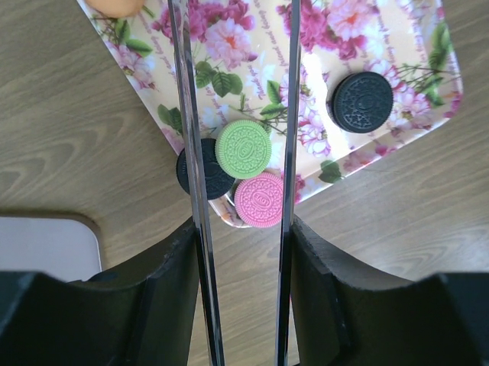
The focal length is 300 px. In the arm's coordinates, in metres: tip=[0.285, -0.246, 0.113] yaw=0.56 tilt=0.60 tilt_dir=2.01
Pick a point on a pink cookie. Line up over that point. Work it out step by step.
Pink cookie: pixel (258, 194)
Going straight down, the gripper lands at: (235, 180)
Error right in the image ≈ 0.018 m
Error up in the image ≈ -0.014 m
Image right, in the arm's axes = (cos(yaw), sin(yaw)) = (cos(0.56), sin(0.56)) = (0.847, 0.531)
Image up, in the arm's axes = (-sin(yaw), cos(yaw)) = (-0.531, 0.847)
Move = error right × image right + error up × image up = 0.018 × (0.847, 0.531) + (-0.014) × (-0.531, 0.847) = (0.023, -0.002) m
Goal = tip + move = (0.285, -0.246) + (0.023, -0.002) = (0.308, -0.248) m
Distance to move = √(0.023² + (-0.002)²) = 0.023 m
Lined up before moving (within 0.02 m)? 0.023 ≥ 0.02, so no
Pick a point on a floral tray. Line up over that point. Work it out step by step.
Floral tray: pixel (394, 38)
Going straight down, the gripper lands at: (235, 180)
Error right in the image ≈ 0.123 m
Error up in the image ≈ 0.104 m
Image right, in the arm's axes = (cos(yaw), sin(yaw)) = (cos(0.56), sin(0.56)) = (0.847, 0.531)
Image up, in the arm's axes = (-sin(yaw), cos(yaw)) = (-0.531, 0.847)
Move = error right × image right + error up × image up = 0.123 × (0.847, 0.531) + 0.104 × (-0.531, 0.847) = (0.049, 0.153) m
Goal = tip + move = (0.285, -0.246) + (0.049, 0.153) = (0.334, -0.093) m
Distance to move = √(0.049² + 0.153²) = 0.161 m
Lined up before moving (within 0.02 m)? 0.161 ≥ 0.02, so no
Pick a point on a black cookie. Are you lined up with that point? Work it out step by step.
Black cookie: pixel (362, 99)
Going straight down, the gripper lands at: (235, 180)
Error right in the image ≈ 0.096 m
Error up in the image ≈ 0.059 m
Image right, in the arm's axes = (cos(yaw), sin(yaw)) = (cos(0.56), sin(0.56)) = (0.847, 0.531)
Image up, in the arm's axes = (-sin(yaw), cos(yaw)) = (-0.531, 0.847)
Move = error right × image right + error up × image up = 0.096 × (0.847, 0.531) + 0.059 × (-0.531, 0.847) = (0.050, 0.101) m
Goal = tip + move = (0.285, -0.246) + (0.050, 0.101) = (0.335, -0.145) m
Distance to move = √(0.050² + 0.101²) = 0.113 m
Lined up (within 0.02 m)? 0.113 ≥ 0.02, so no
